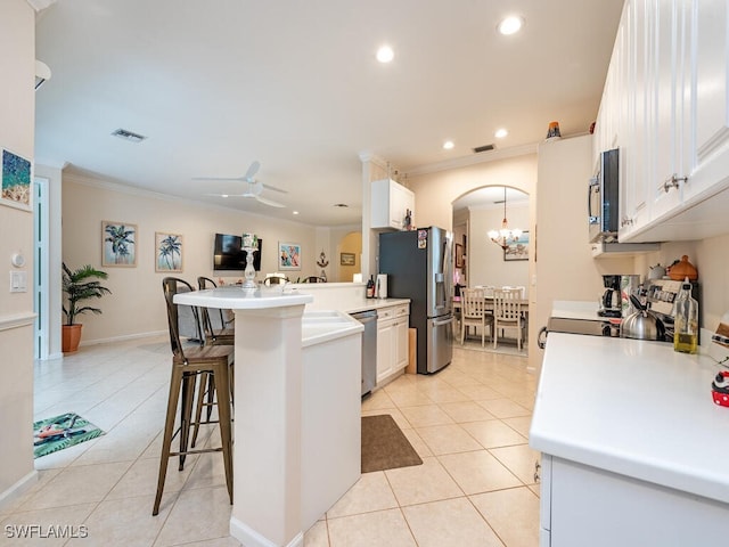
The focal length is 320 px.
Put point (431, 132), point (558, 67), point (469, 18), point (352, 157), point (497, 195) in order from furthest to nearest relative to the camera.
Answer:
point (497, 195) > point (352, 157) > point (431, 132) > point (558, 67) > point (469, 18)

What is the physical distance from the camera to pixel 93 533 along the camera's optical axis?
1.43 metres

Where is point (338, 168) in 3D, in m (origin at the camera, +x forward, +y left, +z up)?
(4.68, 0.38, 1.55)

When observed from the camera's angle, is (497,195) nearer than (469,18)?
No

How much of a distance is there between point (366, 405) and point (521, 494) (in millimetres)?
1478

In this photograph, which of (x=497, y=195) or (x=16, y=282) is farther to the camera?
(x=497, y=195)

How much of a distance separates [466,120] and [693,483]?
3.35m

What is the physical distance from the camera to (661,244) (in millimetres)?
1828

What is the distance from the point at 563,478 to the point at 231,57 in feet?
9.48

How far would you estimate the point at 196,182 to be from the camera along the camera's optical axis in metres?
5.34

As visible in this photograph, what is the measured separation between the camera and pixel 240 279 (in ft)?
23.9

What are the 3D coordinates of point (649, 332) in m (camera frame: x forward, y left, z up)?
(1.54, -1.39, -0.29)

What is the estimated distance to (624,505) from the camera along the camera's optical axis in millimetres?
555

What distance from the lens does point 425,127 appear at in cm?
337

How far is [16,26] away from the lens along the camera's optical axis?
1.62m

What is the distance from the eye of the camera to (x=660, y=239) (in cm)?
147

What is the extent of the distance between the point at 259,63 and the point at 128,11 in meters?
0.77

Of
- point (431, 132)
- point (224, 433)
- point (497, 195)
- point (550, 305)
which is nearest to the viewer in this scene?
point (224, 433)

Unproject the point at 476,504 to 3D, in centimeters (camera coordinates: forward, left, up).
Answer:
(163, -58, -119)

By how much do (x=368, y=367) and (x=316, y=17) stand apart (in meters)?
2.68

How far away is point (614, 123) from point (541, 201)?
131 centimetres

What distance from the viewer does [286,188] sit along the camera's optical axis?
5.77 metres

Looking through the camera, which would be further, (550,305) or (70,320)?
(70,320)
